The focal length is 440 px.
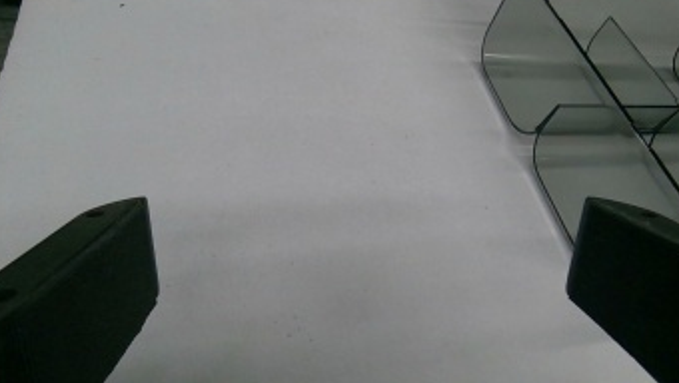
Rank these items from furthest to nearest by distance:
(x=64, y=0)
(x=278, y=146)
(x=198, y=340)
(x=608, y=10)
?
(x=608, y=10) → (x=64, y=0) → (x=278, y=146) → (x=198, y=340)

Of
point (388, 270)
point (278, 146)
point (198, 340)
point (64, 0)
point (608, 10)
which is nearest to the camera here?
point (198, 340)

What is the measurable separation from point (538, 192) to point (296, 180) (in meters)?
0.097

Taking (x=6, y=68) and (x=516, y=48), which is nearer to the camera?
(x=6, y=68)

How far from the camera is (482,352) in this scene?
0.133 metres

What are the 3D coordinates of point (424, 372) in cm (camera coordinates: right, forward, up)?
(2.5, 12.6, -5.3)

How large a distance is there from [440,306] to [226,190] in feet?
0.266

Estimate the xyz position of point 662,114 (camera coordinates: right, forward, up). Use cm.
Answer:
(13.4, 18.1, 3.2)

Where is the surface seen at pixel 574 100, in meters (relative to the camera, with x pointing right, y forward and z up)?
(0.085, 0.159, 0.033)

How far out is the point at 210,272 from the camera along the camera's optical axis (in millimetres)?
131

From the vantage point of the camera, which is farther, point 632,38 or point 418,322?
point 632,38

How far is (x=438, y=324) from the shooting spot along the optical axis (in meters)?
0.135

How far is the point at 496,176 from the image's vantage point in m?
0.176

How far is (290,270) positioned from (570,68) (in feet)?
0.404

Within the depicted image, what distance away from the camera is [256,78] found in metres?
0.181

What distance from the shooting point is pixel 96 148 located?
0.148m

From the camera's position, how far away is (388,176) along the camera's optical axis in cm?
16.5

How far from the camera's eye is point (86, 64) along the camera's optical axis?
0.552ft

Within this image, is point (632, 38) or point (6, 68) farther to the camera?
point (632, 38)

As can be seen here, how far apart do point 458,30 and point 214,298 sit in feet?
0.601

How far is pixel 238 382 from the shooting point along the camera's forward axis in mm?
115

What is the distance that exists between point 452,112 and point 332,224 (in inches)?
3.24

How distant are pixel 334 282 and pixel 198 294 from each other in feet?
0.136
